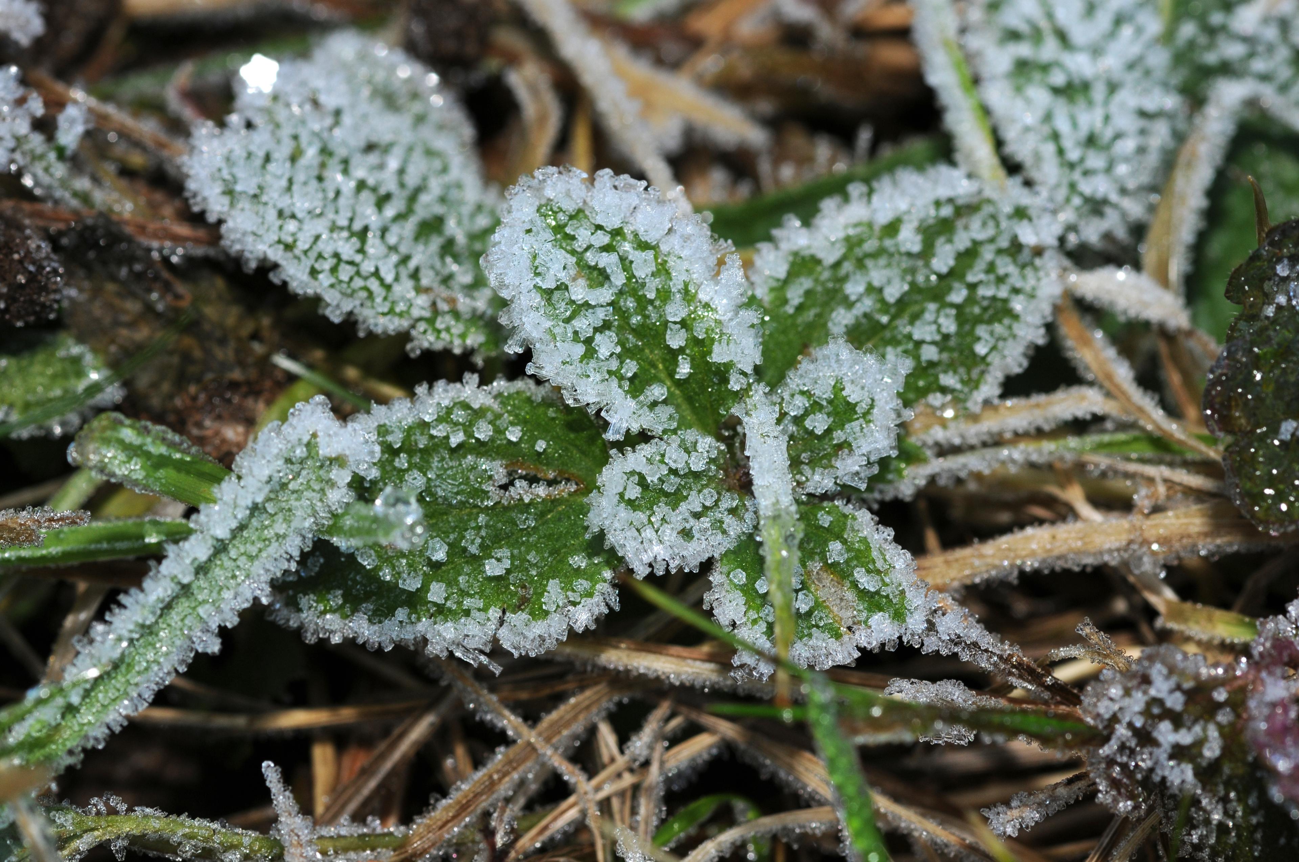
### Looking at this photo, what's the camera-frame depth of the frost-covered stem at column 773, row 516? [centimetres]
The depth is 5.1 centimetres.

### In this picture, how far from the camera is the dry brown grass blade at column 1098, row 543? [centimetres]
Roughly 5.9 centimetres from the viewpoint.

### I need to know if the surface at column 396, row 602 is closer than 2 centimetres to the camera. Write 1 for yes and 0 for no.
0

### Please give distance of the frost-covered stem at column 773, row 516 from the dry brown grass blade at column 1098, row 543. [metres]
roughly 0.018 metres

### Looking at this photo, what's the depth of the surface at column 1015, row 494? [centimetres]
About 6.3 centimetres.

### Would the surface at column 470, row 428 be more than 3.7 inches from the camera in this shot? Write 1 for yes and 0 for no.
0

